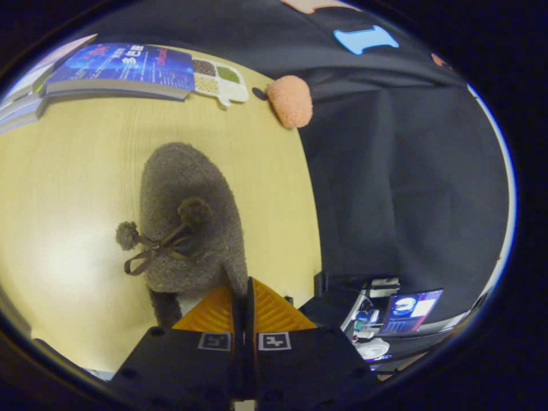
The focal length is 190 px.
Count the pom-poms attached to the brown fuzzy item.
two pom-poms

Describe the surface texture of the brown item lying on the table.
soft and fuzzy

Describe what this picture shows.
A wide-angle view shows a gripper with orange fingers at a fuzzy brown item with a bow on a light wooden table, with books and a small orange object near the table's edge.

From the viewpoint of this shot, is point (104,231) under 30 centimetres away?
Yes

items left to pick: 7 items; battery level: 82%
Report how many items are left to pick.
7 items

If I'm looking through this camera, how far away is point (336,216)?
Approximately 100.1 centimetres

What distance separates point (282,161) from the camera?
Approximately 43.9 centimetres

Which of point (254,182) or the small square black-and-white coded marker located at (274,340) is the shorter distance from the camera?
The small square black-and-white coded marker located at (274,340)

